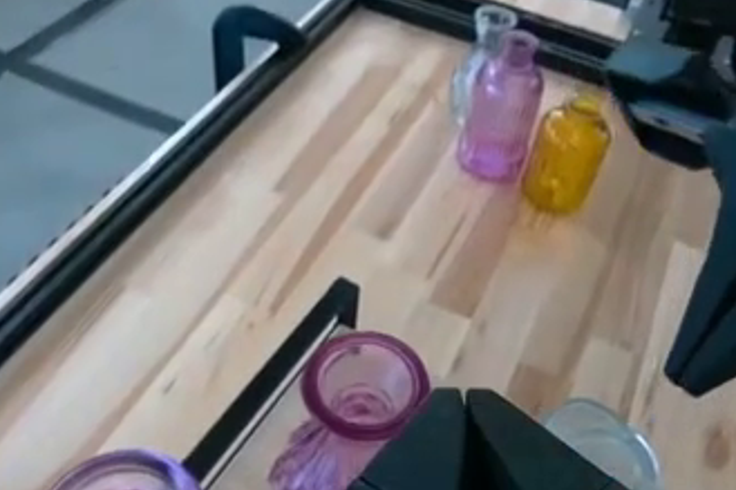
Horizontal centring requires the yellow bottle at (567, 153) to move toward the left.
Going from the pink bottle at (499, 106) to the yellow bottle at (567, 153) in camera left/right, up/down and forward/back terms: 5.6cm to the right, 4.2cm down and 1.0cm back.
